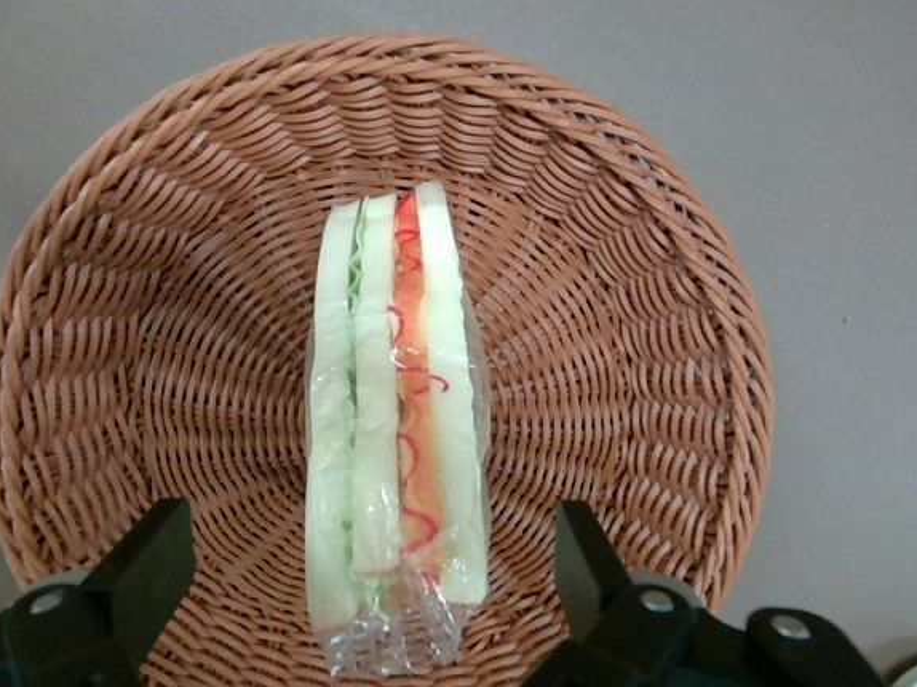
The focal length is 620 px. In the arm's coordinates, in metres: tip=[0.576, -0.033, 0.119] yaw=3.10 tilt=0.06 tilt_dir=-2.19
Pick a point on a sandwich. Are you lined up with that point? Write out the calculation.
Sandwich: at (392, 432)
Where the gripper would land: (378, 510)
Gap right in the picture ≈ 0.003 m
Gap up in the picture ≈ 0.017 m
Picture right, in the arm's axes = (cos(yaw), sin(yaw)) = (cos(3.10), sin(3.10)) = (-0.999, 0.042)
Picture up, in the arm's axes = (-sin(yaw), cos(yaw)) = (-0.042, -0.999)
Move = gap right * picture right + gap up * picture up = 0.003 * (-0.999, 0.042) + 0.017 * (-0.042, -0.999) = (-0.004, -0.017) m
Target = tip + move = (0.576, -0.033) + (-0.004, -0.017) = (0.572, -0.050) m
Length of the move = sqrt((-0.004)^2 + (-0.017)^2) = 0.017 m
Lined up (within 0.02 m)? 0.017 < 0.02, so yes
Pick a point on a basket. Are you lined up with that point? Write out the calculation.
Basket: at (103, 321)
Where the gripper would land: (378, 510)
Gap right in the picture ≈ -0.113 m
Gap up in the picture ≈ 0.038 m
Picture right, in the arm's axes = (cos(yaw), sin(yaw)) = (cos(3.10), sin(3.10)) = (-0.999, 0.042)
Picture up, in the arm's axes = (-sin(yaw), cos(yaw)) = (-0.042, -0.999)
Move = gap right * picture right + gap up * picture up = -0.113 * (-0.999, 0.042) + 0.038 * (-0.042, -0.999) = (0.111, -0.043) m
Target = tip + move = (0.576, -0.033) + (0.111, -0.043) = (0.687, -0.076) m
Length of the move = sqrt(0.111^2 + (-0.043)^2) = 0.119 m
Lined up (within 0.02 m)? 0.119 >= 0.02, so no
